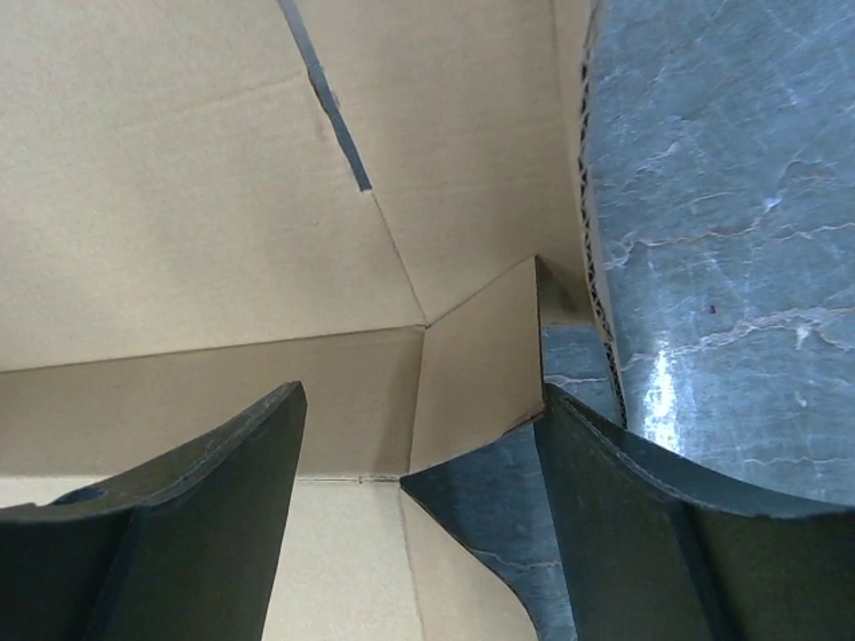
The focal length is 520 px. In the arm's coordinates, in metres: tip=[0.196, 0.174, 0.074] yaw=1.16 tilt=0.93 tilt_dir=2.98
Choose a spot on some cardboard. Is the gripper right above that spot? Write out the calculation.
Cardboard: at (242, 214)
Spot straight below the gripper: (443, 385)
Offset right in the picture ≈ -0.063 m
Offset up in the picture ≈ 0.058 m
Picture right, in the arm's axes = (cos(yaw), sin(yaw)) = (cos(1.16), sin(1.16)) = (0.399, 0.917)
Picture up, in the arm's axes = (-sin(yaw), cos(yaw)) = (-0.917, 0.399)
Move = offset right × picture right + offset up × picture up = -0.063 × (0.399, 0.917) + 0.058 × (-0.917, 0.399) = (-0.078, -0.035) m
Target = tip + move = (0.196, 0.174) + (-0.078, -0.035) = (0.118, 0.139) m
Distance to move = √((-0.078)² + (-0.035)²) = 0.085 m
Lined up (within 0.02 m)? 0.085 ≥ 0.02, so no
